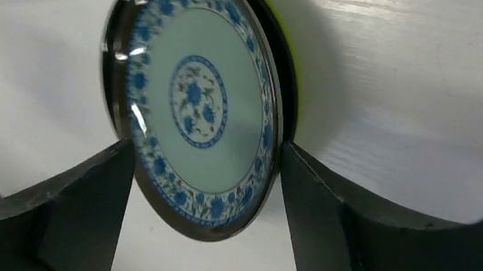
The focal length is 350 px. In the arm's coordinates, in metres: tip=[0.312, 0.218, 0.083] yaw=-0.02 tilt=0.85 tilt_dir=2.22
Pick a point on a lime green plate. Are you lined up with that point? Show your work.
Lime green plate: pixel (288, 65)
Spot straight below the gripper: (249, 127)
Gap right in the image ≈ 0.020 m
Gap up in the image ≈ 0.033 m
Image right, in the arm's axes = (cos(yaw), sin(yaw)) = (cos(-0.02), sin(-0.02)) = (1.000, -0.020)
Image up, in the arm's axes = (-sin(yaw), cos(yaw)) = (0.020, 1.000)
Move = gap right × image right + gap up × image up = 0.020 × (1.000, -0.020) + 0.033 × (0.020, 1.000) = (0.021, 0.033) m
New position = tip + move = (0.312, 0.218) + (0.021, 0.033) = (0.333, 0.251) m
Length of the move = √(0.021² + 0.033²) = 0.039 m
Lined up (within 0.02 m)? 0.039 ≥ 0.02, so no
